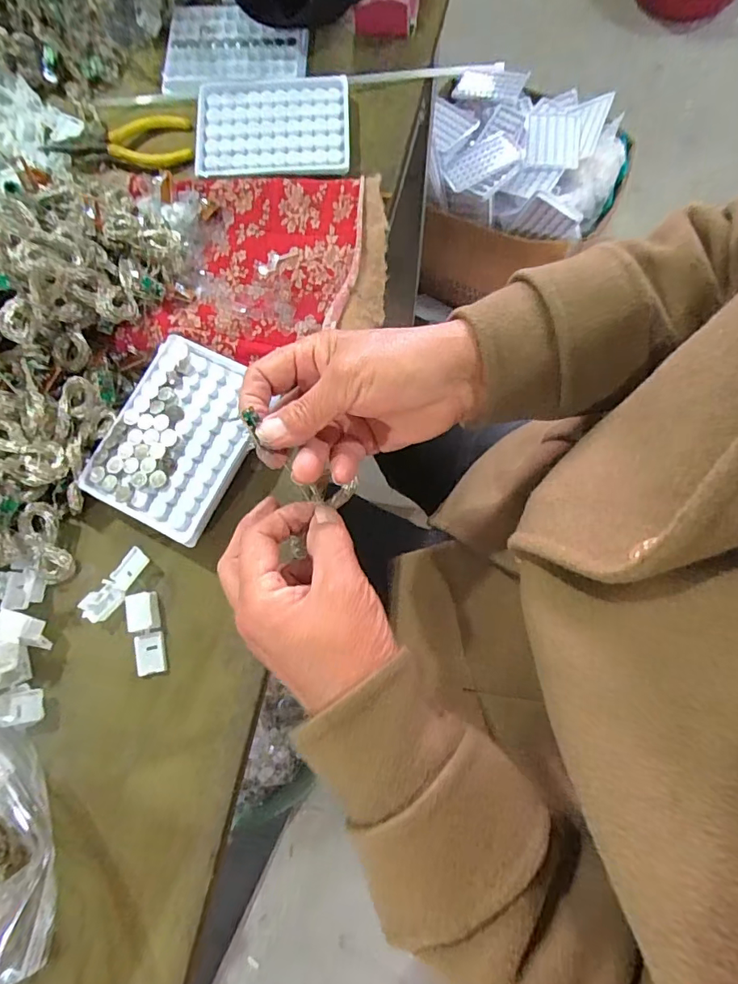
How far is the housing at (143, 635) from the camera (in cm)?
33.2
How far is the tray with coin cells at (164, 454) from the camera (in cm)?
34.2
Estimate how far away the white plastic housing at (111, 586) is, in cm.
33.9
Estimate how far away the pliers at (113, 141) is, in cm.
42.6
